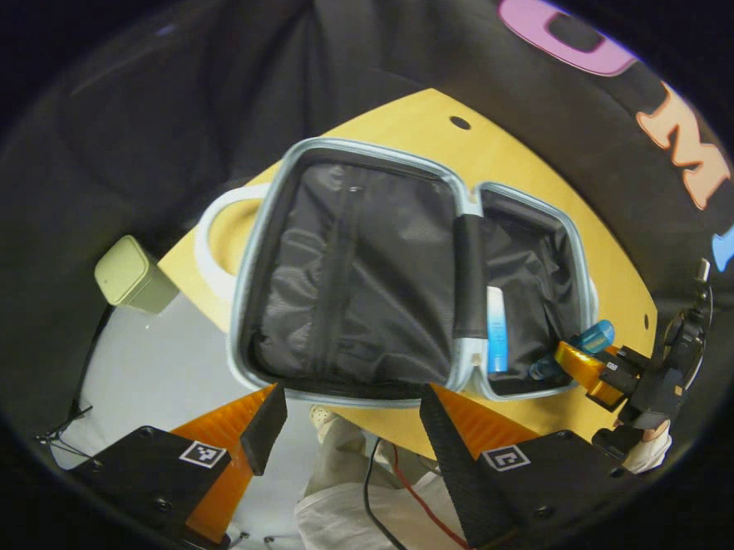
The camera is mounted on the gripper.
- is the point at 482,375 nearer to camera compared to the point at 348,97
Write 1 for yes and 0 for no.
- 1
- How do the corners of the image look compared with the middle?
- The corners are dark, while the middle is brighter.
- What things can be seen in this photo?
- An open case with a dark lining, a blue and white tube, a blue bottle-like item, a yellow table, a pale green bin, gripper fingers and part of a person are in view.
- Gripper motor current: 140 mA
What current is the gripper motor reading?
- The gripper motor current reads 140 mA.
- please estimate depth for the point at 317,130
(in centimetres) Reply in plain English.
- From the lens, the point at 317,130 is about 86.6 centimetres away.
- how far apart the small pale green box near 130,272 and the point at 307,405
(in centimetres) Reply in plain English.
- In the real scene, the small pale green box near 130,272 and the point at 307,405 are separated by 84.8 centimetres, point to point.
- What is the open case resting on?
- A yellow table
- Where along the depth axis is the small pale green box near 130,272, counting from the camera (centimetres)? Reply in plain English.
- The camera sees the small pale green box near 130,272 at a depth of 59.6 centimetres.
